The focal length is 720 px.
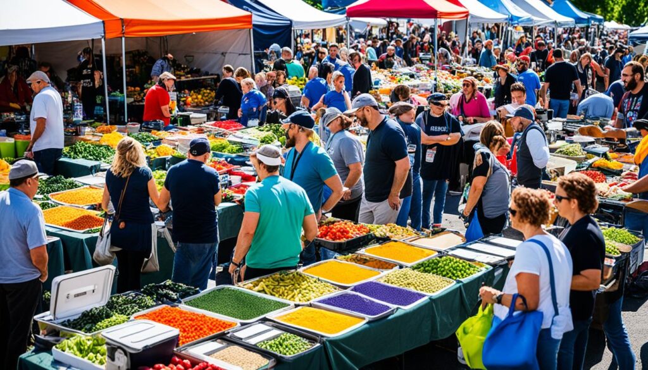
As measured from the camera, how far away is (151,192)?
5.88 m

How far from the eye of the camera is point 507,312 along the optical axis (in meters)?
4.02

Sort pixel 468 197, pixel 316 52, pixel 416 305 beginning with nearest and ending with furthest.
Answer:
pixel 416 305
pixel 468 197
pixel 316 52

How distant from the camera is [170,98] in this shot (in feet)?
38.5

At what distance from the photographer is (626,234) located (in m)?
6.72

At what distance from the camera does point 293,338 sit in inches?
170

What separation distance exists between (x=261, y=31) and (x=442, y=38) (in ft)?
45.5

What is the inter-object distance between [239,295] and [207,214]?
1122 mm

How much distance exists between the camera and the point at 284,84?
14.0 metres

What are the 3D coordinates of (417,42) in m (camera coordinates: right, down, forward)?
(4.20, -6.39, 32.28)

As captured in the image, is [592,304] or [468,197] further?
[468,197]

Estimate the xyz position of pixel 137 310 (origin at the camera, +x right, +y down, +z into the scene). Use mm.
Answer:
(-1205, 808, 4656)

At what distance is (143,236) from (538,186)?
13.7ft

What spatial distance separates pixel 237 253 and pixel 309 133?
1402 mm

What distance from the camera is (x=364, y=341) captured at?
178 inches

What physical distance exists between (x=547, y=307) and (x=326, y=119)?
354 centimetres

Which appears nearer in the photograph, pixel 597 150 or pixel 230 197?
pixel 230 197

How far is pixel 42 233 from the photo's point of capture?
196 inches

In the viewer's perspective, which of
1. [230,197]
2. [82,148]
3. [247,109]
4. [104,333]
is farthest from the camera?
[247,109]

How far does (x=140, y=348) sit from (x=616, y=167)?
7.54m

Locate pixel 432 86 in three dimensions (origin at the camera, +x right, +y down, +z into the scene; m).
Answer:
(2.62, -2.37, 17.45)

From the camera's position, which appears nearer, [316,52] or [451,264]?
[451,264]

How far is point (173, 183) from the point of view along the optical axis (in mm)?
5820
